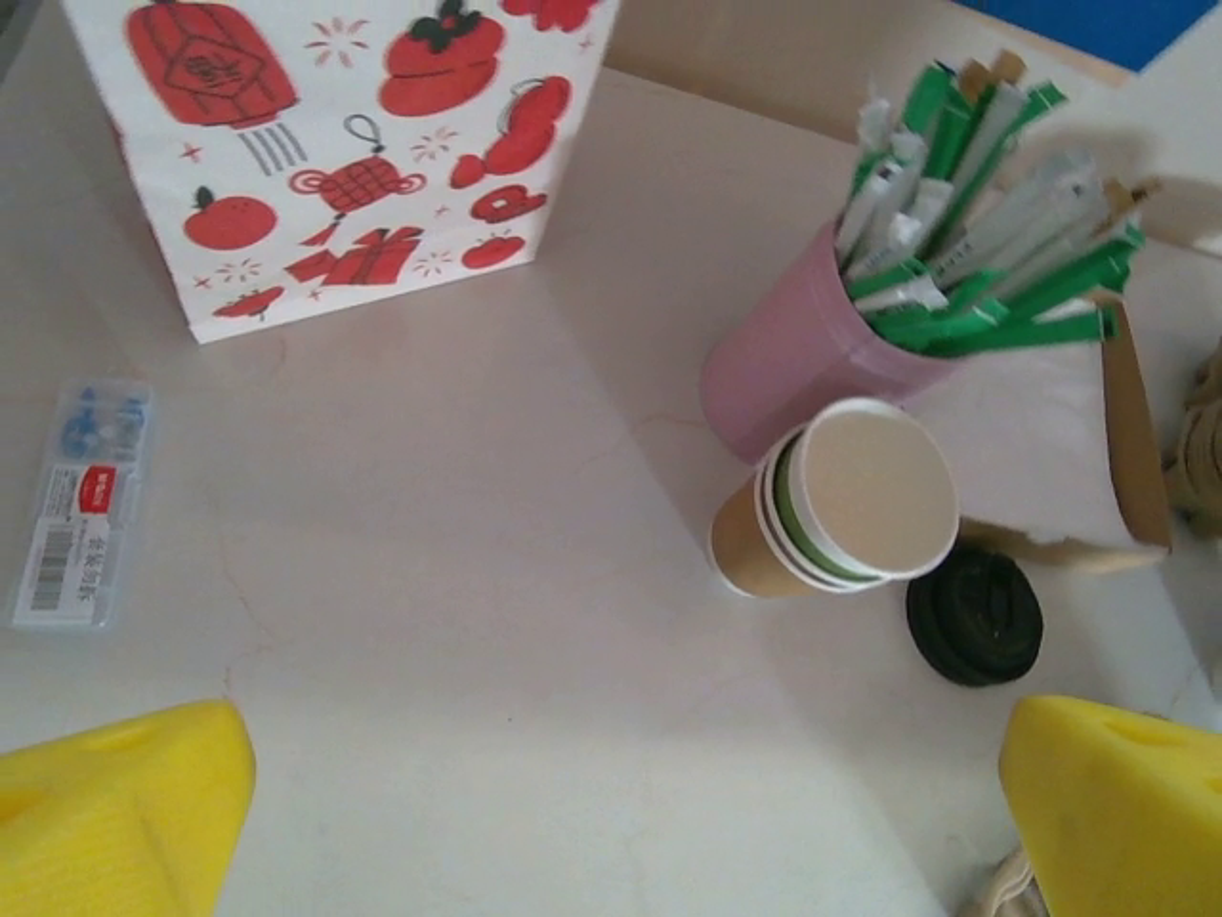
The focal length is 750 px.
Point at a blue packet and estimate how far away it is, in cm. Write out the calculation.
Pixel: (81, 501)
Endpoints: (57, 629), (114, 379)
Apparent size = sqrt((114 - 57)**2 + (629 - 379)**2) = 256 px
True size ~ 12.6 cm
Distance from the camera = focal length * true size / apparent size = 750 * 12.6 / 256 = 36.9 cm
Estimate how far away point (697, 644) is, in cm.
43.7
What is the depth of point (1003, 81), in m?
0.33
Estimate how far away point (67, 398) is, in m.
0.37
